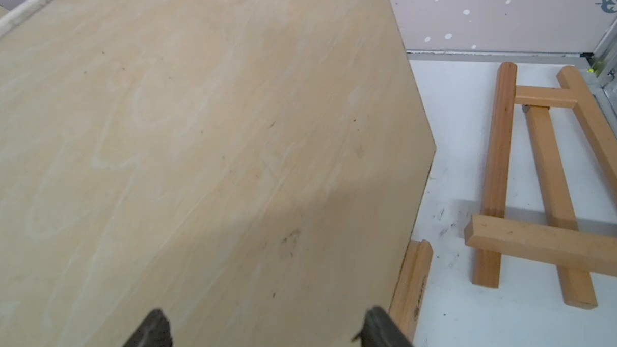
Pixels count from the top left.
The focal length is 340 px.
Straight-line range from the fingertips to the plywood sheet located at x=175, y=149: 6.8cm.
